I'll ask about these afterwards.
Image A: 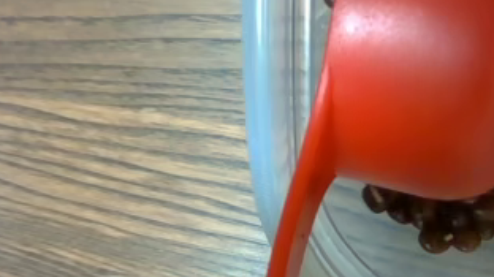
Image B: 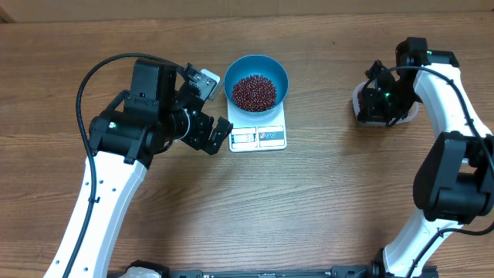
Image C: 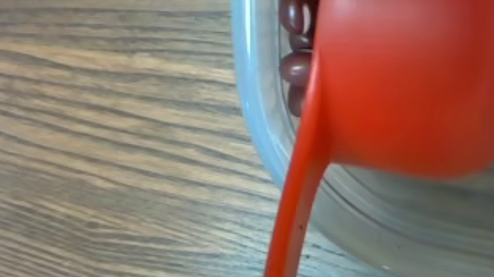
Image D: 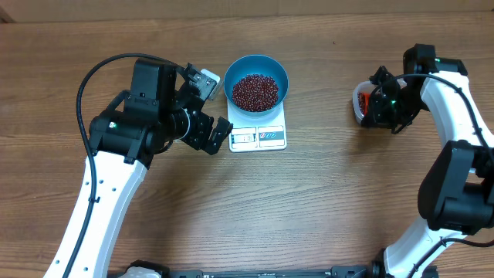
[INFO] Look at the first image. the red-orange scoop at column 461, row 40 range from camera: 8.3 cm
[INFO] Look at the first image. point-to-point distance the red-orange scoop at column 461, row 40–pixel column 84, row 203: 16.2 cm
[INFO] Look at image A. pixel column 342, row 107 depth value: 9.0 cm
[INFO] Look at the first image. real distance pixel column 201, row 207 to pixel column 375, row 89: 11.0 cm
